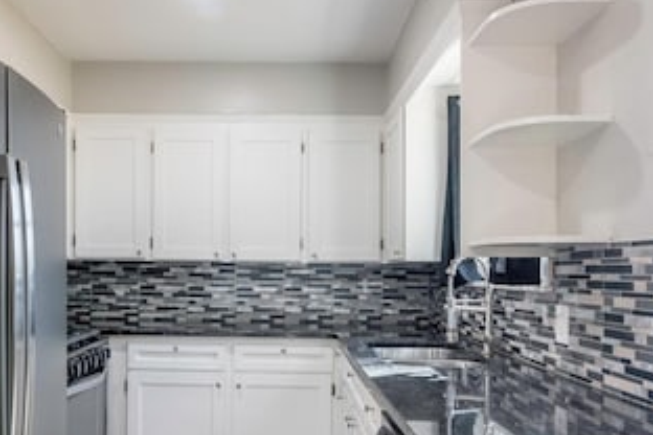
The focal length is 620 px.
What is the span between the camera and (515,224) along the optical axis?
6.89 ft

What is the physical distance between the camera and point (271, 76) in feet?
12.4

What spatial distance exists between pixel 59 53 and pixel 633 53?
3002mm

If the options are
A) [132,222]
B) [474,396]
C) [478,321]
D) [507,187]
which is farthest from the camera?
[132,222]

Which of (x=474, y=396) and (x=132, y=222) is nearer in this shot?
(x=474, y=396)

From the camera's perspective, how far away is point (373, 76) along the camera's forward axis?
12.5 feet

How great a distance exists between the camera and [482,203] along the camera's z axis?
6.91ft

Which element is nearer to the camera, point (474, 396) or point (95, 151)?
point (474, 396)

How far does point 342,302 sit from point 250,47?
1.59 m

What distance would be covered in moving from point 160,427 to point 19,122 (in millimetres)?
2143

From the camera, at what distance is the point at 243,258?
141 inches

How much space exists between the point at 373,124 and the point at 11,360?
2.65 meters

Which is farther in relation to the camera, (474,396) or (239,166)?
(239,166)

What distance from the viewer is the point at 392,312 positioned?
3.81 m

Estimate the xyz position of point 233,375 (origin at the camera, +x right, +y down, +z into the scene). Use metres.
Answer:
(-0.52, 0.87, 3.28)

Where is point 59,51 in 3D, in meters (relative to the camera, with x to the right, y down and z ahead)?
(-1.54, -0.94, 3.51)

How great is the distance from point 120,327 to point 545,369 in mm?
2590

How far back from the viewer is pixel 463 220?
2.14m

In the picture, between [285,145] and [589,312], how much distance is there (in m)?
2.17

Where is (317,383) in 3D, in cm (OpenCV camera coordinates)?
(-6, 91, 329)

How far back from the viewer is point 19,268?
1.51m

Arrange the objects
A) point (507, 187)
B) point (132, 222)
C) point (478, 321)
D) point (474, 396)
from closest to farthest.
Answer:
point (474, 396)
point (507, 187)
point (478, 321)
point (132, 222)

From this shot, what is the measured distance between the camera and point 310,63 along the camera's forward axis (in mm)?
3798
